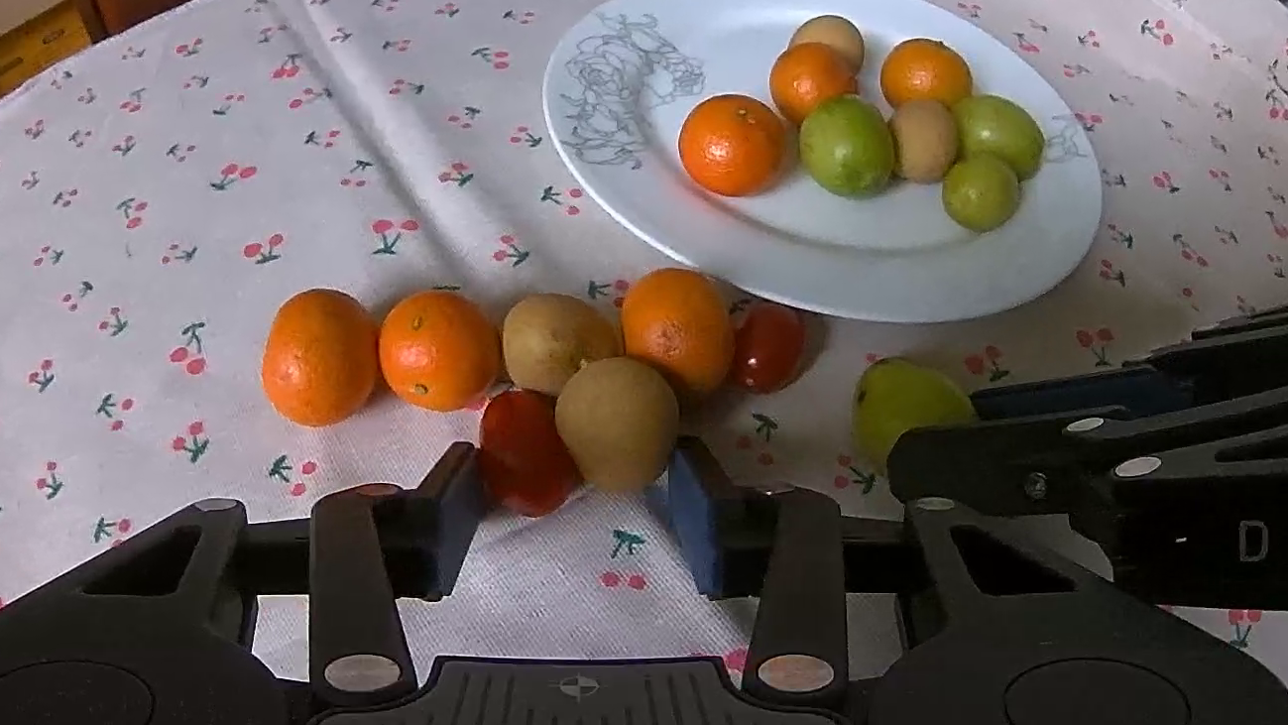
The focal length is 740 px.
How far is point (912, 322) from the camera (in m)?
0.190
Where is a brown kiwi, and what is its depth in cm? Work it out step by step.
Position in the image: (617, 422)
Endpoints: (589, 363), (654, 481)
Size in the image = √((654 − 589)² + (481 − 363)²) = 135 px
Physical size ≈ 2.8 cm
Depth = focal length × physical size ÷ size in the image = 740 × 2.8 ÷ 135 = 15.3 cm
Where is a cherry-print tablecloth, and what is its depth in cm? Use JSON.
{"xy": [203, 148], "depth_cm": 25.2}
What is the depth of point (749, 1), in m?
0.296
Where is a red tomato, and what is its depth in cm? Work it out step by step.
Position in the image: (526, 451)
Endpoints: (501, 393), (544, 514)
Size in the image = √((544 − 501)² + (514 − 393)²) = 128 px
Physical size ≈ 2.8 cm
Depth = focal length × physical size ÷ size in the image = 740 × 2.8 ÷ 128 = 16.2 cm
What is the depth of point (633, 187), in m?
0.210
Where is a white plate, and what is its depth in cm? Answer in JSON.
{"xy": [1066, 239], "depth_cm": 19.4}
